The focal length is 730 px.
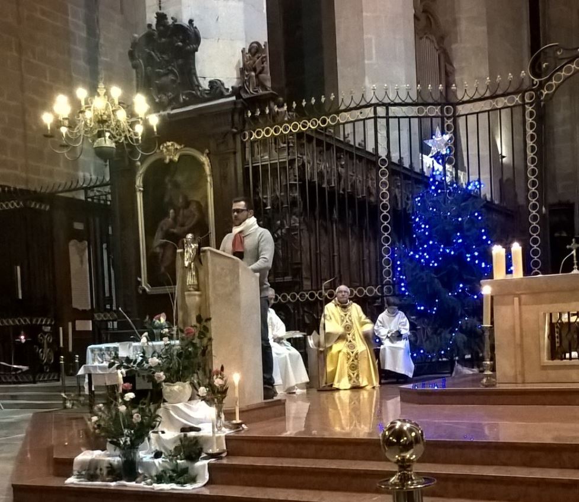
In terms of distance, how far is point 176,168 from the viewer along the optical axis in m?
11.3

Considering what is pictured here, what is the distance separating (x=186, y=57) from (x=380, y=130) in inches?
163

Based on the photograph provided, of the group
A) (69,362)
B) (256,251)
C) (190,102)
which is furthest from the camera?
(69,362)

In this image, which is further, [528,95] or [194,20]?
[194,20]

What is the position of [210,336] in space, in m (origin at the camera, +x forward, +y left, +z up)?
(6.05, 0.65, -0.71)

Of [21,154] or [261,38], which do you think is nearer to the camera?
[261,38]

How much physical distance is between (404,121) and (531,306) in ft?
27.5

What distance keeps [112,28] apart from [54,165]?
3.77m

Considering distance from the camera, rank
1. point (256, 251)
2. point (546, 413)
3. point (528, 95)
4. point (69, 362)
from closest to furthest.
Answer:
point (546, 413) → point (256, 251) → point (528, 95) → point (69, 362)

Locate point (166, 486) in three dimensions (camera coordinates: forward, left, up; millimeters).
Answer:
(5207, 873, -1677)

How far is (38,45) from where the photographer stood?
611 inches

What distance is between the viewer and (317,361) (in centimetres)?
954

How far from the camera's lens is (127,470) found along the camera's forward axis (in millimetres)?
5500

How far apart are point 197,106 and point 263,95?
104 centimetres

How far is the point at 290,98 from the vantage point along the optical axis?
56.4ft

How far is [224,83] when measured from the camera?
11227 millimetres

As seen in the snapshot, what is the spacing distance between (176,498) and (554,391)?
319 centimetres

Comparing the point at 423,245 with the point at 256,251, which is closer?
the point at 256,251

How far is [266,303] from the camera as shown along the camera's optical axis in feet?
23.0

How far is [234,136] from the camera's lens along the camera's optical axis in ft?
35.2

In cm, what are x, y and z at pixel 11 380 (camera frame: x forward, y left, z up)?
(1280, 487, -226)

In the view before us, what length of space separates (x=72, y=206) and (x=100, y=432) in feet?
29.8

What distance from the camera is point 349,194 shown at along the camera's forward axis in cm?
1147
